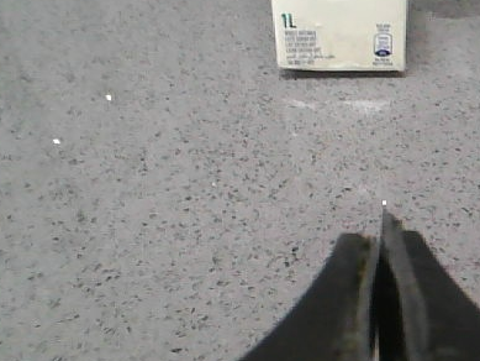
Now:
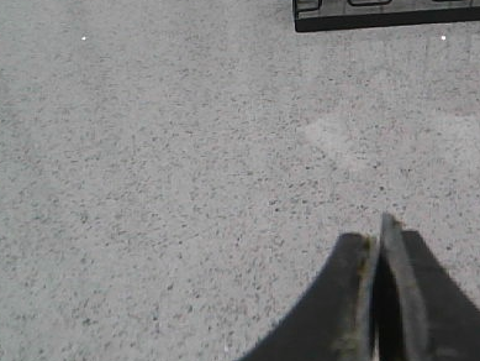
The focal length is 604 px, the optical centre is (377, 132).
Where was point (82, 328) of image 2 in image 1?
[76, 169]
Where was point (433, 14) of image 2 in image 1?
out of view
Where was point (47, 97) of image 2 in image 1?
out of view
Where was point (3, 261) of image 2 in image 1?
out of view
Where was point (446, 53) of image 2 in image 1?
out of view
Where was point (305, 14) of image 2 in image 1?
out of view
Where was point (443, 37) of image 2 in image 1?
out of view
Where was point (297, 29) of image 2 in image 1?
out of view
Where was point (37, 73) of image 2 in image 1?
out of view
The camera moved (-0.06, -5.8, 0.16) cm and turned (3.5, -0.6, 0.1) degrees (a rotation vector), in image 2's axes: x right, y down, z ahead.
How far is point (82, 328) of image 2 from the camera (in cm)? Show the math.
Match in image 1: (76, 169)
Lens distortion: small
Without the rotation = (76, 169) rotated by (-3.5, 0.6, -0.1) degrees = (82, 206)
Disparity in y = 206 - 328 = -122 px
Pixels from centre = 206 - 132 = 74 px
Depth = (focal length * move down - pixels from centre * move ahead) / disparity = (604 * (-5.8) - 74 * 0.16) / (-122) = (-3503.2 - 11.84) / (-122) = -3515.04 / (-122) = 28.8 cm
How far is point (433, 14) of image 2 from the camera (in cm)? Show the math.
Match in image 1: out of view, so can't triangulate
Estimated depth: about 57.8 cm
